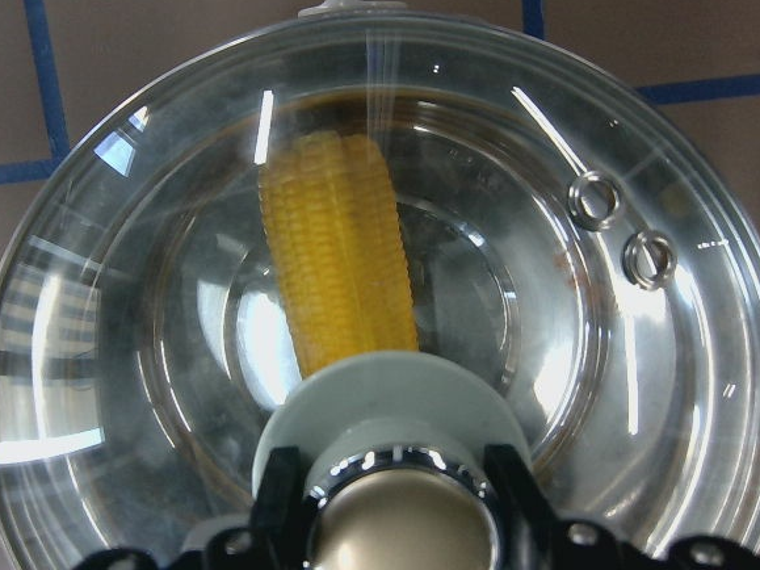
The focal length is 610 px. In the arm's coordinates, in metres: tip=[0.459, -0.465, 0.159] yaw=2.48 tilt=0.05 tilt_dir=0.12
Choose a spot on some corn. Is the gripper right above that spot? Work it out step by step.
Corn: at (336, 247)
Spot straight below the gripper: (391, 478)
Offset right in the picture ≈ -0.018 m
Offset up in the picture ≈ 0.053 m
Picture right, in the arm's axes = (cos(yaw), sin(yaw)) = (cos(2.48), sin(2.48)) = (-0.789, 0.614)
Picture up, in the arm's axes = (-sin(yaw), cos(yaw)) = (-0.614, -0.789)
Move = offset right × picture right + offset up × picture up = -0.018 × (-0.789, 0.614) + 0.053 × (-0.614, -0.789) = (-0.018, -0.053) m
Target = tip + move = (0.459, -0.465) + (-0.018, -0.053) = (0.441, -0.518) m
Length of the move = √((-0.018)² + (-0.053)²) = 0.056 m
Lined up (within 0.02 m)? 0.056 ≥ 0.02, so no
